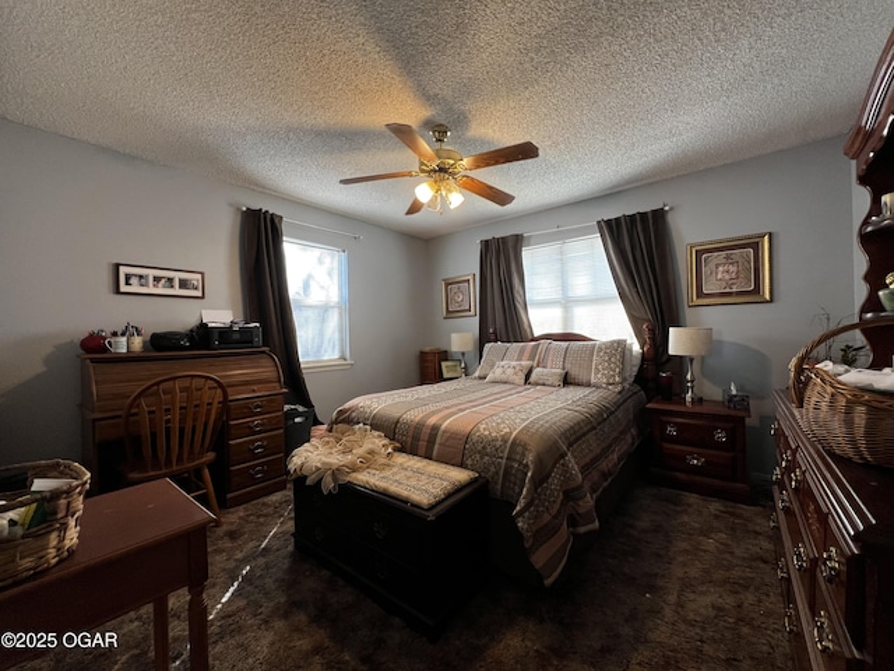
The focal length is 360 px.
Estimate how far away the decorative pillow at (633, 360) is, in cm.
313.9
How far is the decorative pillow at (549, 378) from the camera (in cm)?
308.6
